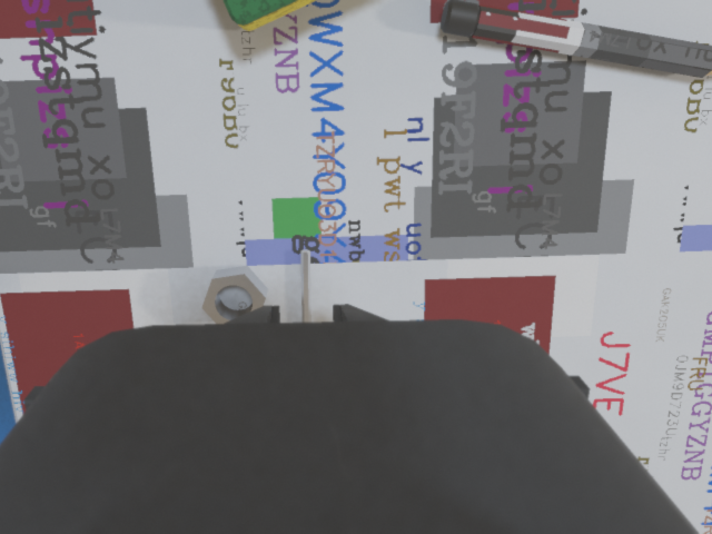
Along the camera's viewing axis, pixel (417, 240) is 212 millimetres out.
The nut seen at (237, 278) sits 201 millimetres from the camera.
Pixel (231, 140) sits 198 millimetres from the camera.
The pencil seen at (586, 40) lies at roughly 189 millimetres from the camera.
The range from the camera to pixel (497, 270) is 218 millimetres.
